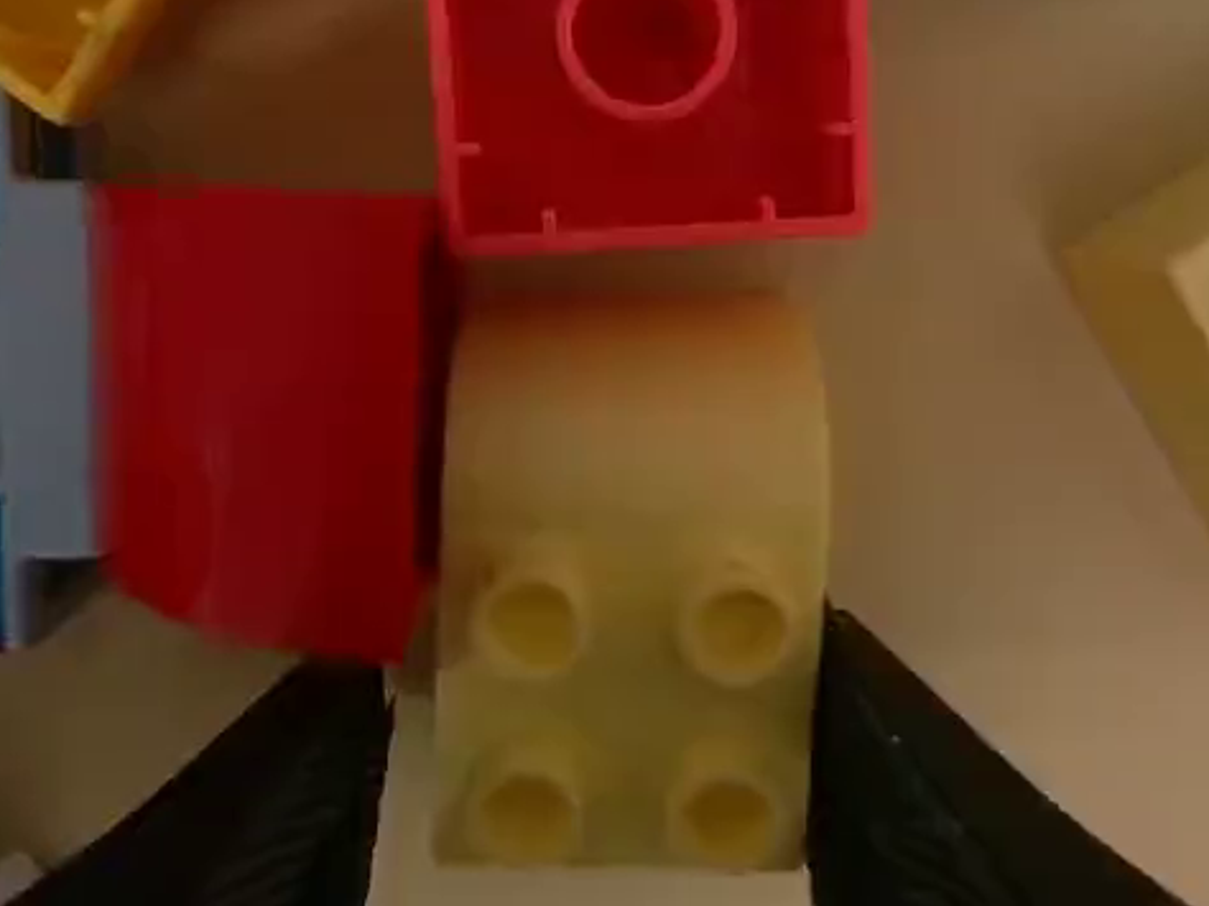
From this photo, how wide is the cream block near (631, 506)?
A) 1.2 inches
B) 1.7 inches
A) 1.2 inches
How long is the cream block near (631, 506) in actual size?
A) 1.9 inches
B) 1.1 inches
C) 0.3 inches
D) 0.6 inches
A) 1.9 inches
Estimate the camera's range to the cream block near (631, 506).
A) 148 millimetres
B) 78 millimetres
B) 78 millimetres
